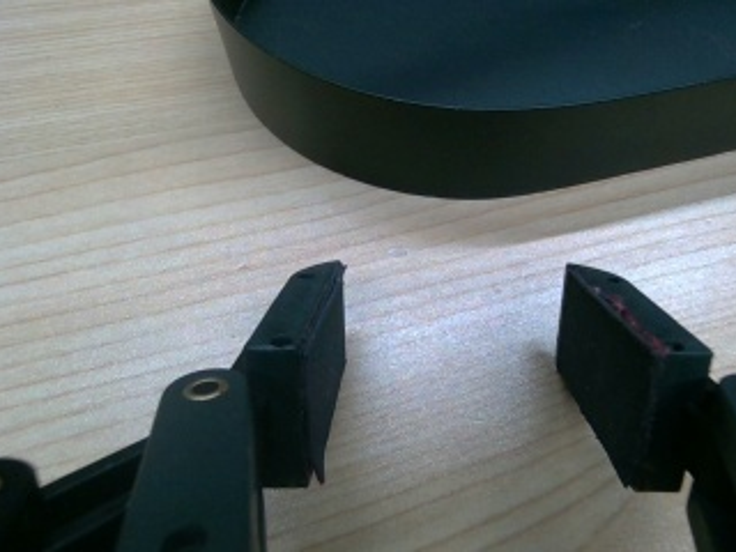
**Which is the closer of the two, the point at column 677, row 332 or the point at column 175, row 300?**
The point at column 677, row 332.

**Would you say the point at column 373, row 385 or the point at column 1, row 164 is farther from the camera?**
The point at column 1, row 164.

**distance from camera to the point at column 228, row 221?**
~13 cm.

